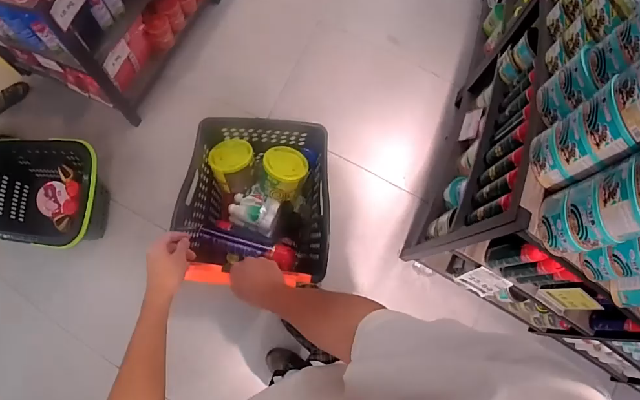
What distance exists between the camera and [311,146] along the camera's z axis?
1.225 m

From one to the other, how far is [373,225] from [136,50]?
1.195 metres

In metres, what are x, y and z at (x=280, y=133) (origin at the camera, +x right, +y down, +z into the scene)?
(-0.117, -0.203, 1.212)

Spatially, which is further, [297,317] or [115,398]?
[297,317]

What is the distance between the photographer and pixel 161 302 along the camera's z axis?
1.720 feet

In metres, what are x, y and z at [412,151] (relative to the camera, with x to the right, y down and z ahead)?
(0.403, -0.201, 1.684)

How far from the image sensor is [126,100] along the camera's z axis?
1.390 meters

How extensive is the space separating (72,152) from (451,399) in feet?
4.463

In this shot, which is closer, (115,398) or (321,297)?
(115,398)

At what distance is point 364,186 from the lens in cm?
164.8

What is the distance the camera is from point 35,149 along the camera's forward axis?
3.825 ft

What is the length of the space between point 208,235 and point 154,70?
85.5 centimetres

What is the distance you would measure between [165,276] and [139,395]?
0.188 metres

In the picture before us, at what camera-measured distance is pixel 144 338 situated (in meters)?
0.477

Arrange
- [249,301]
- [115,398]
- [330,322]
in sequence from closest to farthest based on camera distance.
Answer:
[115,398] → [330,322] → [249,301]

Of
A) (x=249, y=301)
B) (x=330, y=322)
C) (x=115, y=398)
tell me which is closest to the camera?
(x=115, y=398)

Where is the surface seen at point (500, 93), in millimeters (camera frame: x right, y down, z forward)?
(645, -344, 1247)

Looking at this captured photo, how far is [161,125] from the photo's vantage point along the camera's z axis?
66.69 inches

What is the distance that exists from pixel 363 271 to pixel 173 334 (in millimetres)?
771

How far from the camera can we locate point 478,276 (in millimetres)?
1207

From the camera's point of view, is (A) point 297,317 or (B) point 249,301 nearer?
(A) point 297,317

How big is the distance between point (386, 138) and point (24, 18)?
1.448 metres

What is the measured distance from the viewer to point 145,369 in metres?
0.451
